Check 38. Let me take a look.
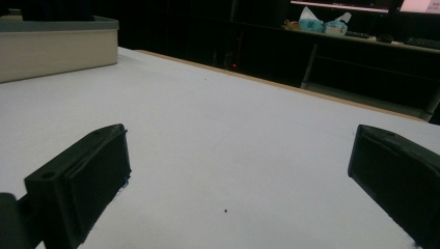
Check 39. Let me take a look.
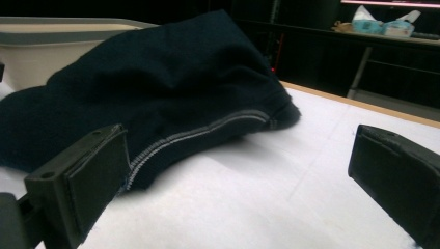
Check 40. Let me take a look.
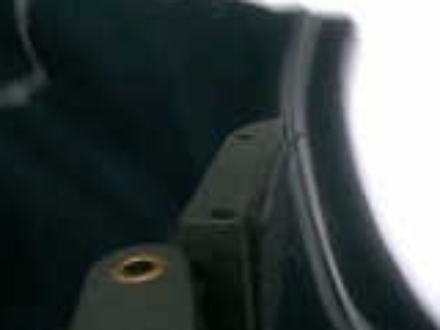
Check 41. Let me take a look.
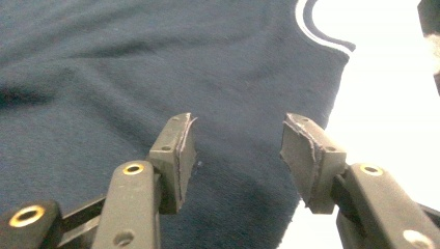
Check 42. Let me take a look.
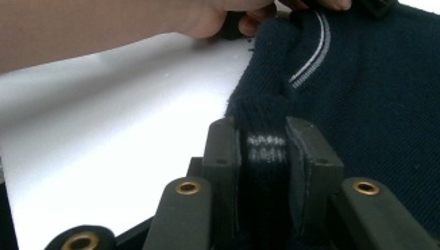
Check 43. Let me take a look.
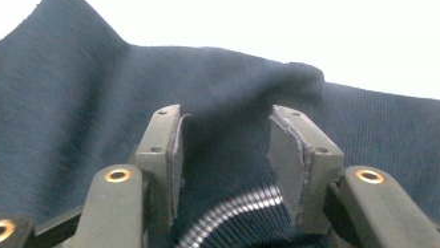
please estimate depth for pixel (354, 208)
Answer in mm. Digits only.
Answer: 64
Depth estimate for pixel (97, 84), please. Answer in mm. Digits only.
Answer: 172
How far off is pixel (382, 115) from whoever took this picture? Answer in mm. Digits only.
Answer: 155
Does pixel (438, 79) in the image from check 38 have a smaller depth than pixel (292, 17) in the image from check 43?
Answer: No
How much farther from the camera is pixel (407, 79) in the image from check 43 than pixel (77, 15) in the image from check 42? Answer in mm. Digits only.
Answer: 37
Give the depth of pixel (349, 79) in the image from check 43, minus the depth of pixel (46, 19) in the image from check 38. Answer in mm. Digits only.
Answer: -191
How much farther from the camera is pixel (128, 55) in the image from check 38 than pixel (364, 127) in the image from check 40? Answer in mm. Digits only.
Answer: 373
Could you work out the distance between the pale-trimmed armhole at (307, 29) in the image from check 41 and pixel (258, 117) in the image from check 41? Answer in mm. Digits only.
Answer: 150
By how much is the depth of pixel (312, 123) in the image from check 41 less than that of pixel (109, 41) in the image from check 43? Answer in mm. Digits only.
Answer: 90
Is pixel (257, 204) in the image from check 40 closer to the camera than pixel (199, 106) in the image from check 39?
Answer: Yes
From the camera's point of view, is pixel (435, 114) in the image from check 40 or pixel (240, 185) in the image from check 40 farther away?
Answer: pixel (435, 114) in the image from check 40
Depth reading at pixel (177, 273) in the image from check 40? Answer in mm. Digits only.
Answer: 72
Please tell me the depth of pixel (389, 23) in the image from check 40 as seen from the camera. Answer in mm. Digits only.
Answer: 249
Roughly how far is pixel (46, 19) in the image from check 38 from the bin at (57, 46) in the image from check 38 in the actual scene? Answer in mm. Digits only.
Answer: 54
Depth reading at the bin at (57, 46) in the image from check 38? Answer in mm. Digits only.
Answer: 386
